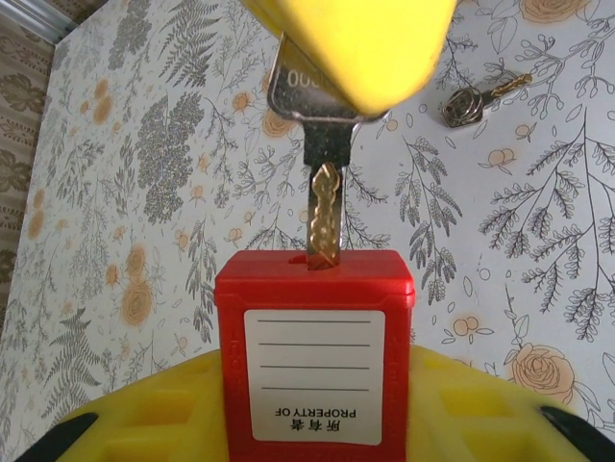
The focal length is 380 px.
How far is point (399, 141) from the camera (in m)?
0.254
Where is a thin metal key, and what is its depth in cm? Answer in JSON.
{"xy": [302, 95], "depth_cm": 7.2}
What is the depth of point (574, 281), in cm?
18.5
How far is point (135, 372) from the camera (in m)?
0.331
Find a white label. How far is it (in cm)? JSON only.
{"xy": [314, 361], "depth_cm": 7.2}
